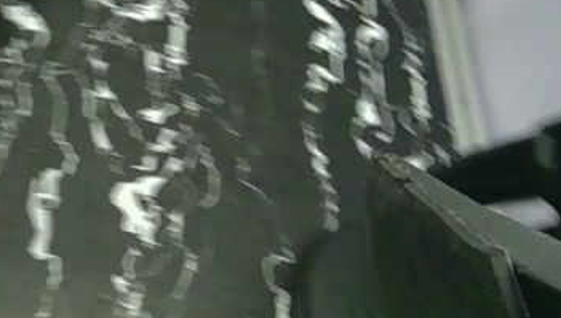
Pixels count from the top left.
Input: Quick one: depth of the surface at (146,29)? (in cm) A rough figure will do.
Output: 45 cm.
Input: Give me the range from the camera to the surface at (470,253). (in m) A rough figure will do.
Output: 0.10 m.
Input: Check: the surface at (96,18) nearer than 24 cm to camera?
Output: No.
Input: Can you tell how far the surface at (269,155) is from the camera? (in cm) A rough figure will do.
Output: 45 cm.
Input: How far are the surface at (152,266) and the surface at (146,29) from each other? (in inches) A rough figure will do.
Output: 6 in.
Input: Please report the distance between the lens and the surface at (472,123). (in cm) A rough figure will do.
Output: 56 cm.
